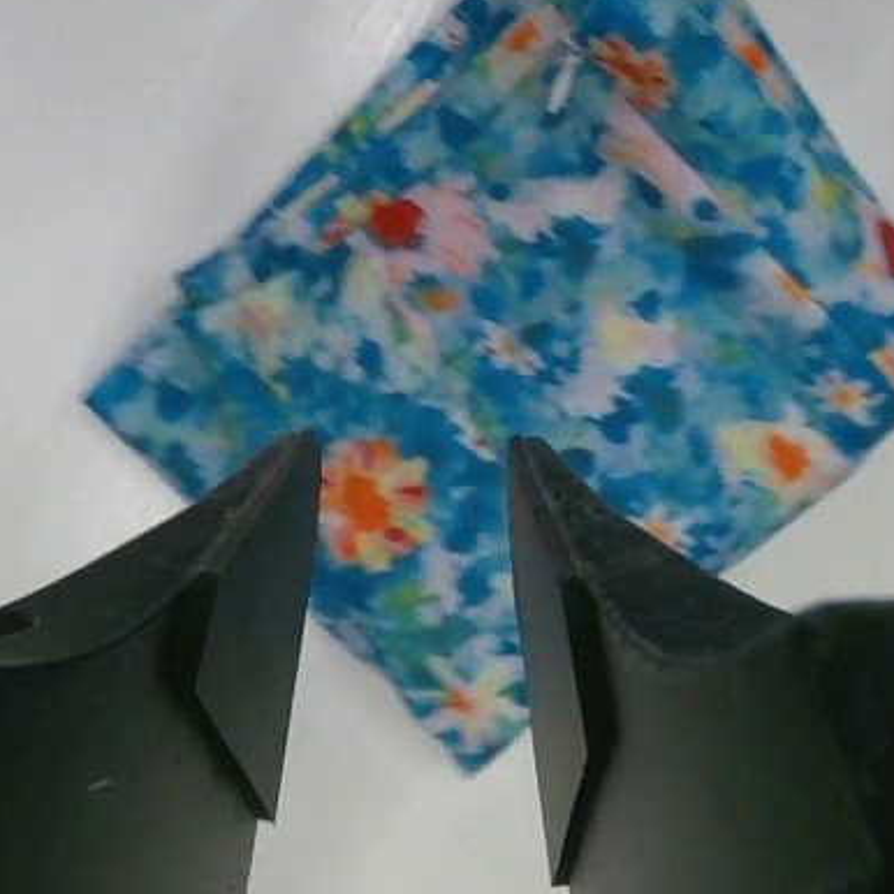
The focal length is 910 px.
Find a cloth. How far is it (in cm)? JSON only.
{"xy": [587, 228], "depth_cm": 26.6}
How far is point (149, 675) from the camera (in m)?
0.07
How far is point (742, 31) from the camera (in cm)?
28.2
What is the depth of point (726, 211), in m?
0.25
